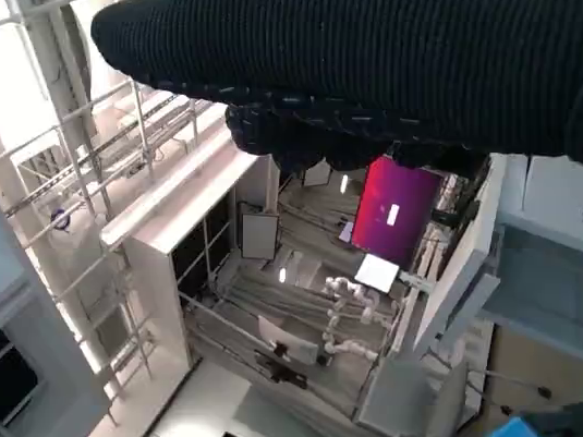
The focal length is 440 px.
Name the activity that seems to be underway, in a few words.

unclear, perhaps moving through a lab

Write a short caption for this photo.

Tilted view of a robotics workspace

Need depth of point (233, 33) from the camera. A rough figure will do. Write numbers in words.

sixty-eight millimetres

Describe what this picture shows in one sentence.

A dark ribbed shape like a gloved hand hangs over a tilted view of an indoor workspace with white frames, a lit red and purple screen and a white jointed device that looks like robot arms.

